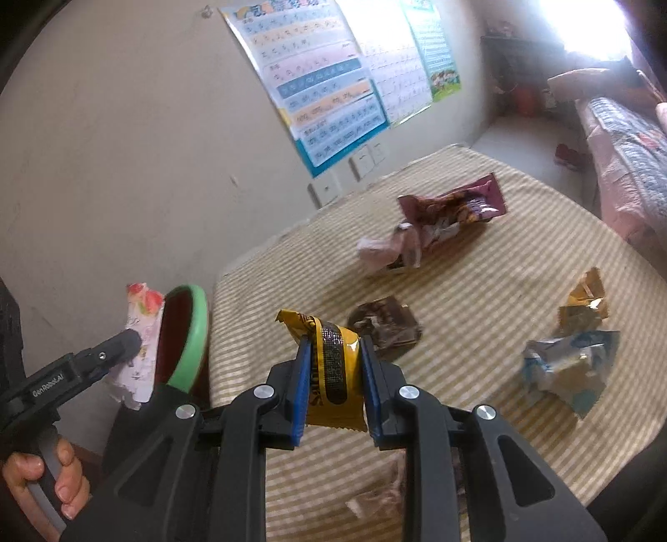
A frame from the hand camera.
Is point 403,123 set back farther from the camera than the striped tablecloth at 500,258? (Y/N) Y
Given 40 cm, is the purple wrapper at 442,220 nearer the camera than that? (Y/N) Y
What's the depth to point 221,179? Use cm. Somewhere near 53.4 cm.
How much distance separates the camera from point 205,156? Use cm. Point 205,156 sits about 48.3 cm away.
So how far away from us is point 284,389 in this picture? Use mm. It's roughly 81 mm from the lens.
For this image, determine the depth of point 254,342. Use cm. 29.6 cm.
